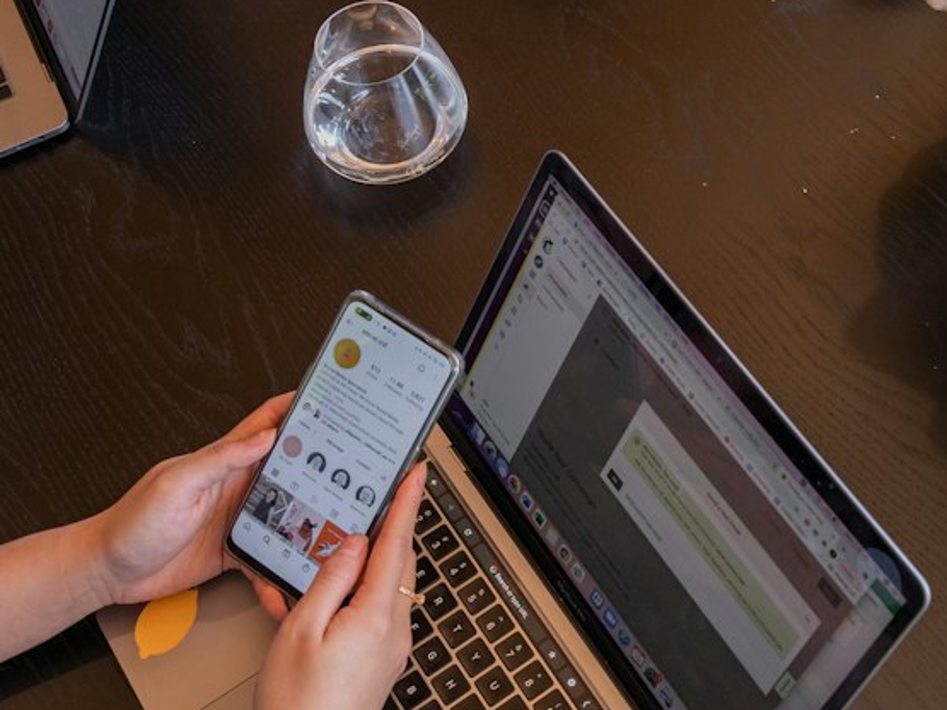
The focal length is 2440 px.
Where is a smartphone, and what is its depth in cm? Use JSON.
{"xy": [343, 442], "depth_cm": 114.6}
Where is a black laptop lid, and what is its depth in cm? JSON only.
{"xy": [673, 500], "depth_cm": 108.5}
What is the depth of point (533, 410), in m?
1.152
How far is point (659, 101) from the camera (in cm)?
134.9
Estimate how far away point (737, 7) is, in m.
1.392
